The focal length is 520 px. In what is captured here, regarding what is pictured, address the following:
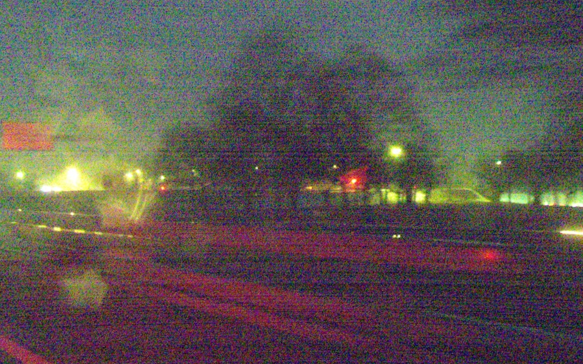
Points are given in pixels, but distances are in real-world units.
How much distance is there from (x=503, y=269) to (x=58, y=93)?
44663mm

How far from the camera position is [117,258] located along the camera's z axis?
11.7 meters

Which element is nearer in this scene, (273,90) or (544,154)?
(273,90)

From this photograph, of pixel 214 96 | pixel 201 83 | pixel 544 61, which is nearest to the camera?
pixel 544 61

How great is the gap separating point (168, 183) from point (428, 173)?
36.1 metres

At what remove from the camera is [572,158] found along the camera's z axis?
2110 inches

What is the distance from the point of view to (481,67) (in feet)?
29.7

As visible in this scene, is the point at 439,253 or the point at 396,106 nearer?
the point at 439,253

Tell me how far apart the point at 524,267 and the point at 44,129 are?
45066mm

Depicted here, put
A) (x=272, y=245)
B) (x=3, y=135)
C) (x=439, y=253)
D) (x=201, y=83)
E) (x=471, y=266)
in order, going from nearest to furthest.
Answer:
(x=471, y=266) < (x=439, y=253) < (x=272, y=245) < (x=201, y=83) < (x=3, y=135)

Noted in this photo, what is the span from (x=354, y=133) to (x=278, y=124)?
23.3 ft

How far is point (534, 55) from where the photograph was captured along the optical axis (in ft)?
27.1

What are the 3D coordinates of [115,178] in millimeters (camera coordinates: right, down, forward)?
(-16467, -344, 48601)

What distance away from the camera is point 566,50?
7280mm

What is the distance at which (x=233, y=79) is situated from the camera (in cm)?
3596

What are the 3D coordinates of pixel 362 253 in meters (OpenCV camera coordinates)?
(1.96, 1.92, 14.07)

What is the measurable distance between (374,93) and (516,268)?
29329 millimetres

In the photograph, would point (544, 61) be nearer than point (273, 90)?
Yes

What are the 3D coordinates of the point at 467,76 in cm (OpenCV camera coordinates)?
(285, -167, 827)

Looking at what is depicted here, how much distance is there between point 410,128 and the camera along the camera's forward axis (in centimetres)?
3877

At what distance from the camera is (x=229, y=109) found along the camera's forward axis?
3496cm

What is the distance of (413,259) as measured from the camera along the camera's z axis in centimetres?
1290

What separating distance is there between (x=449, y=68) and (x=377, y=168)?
1046 inches
